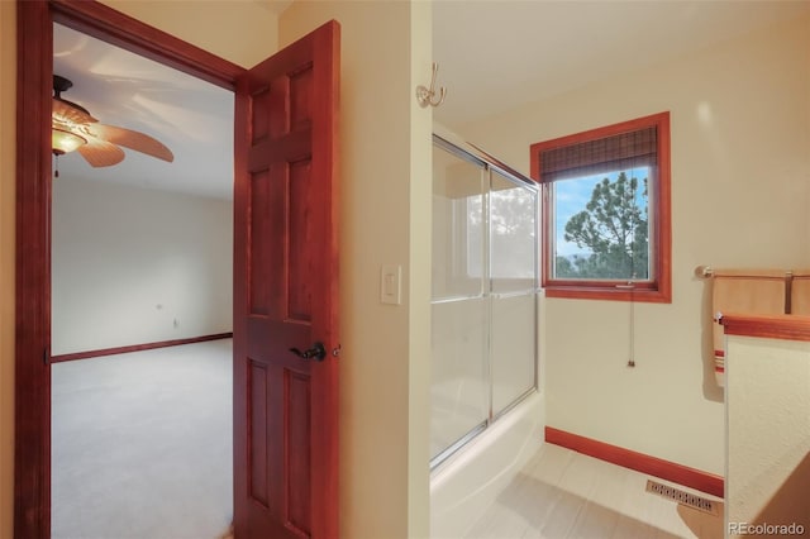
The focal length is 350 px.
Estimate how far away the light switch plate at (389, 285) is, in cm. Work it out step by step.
Endpoints: (391, 265), (390, 304)
True size ~ 13.0 cm
Size in pixels = sqrt((391 - 390)**2 + (304 - 265)**2) = 39 px
Depth = focal length * true size / size in pixels = 350 * 13.0 / 39 = 116.7 cm
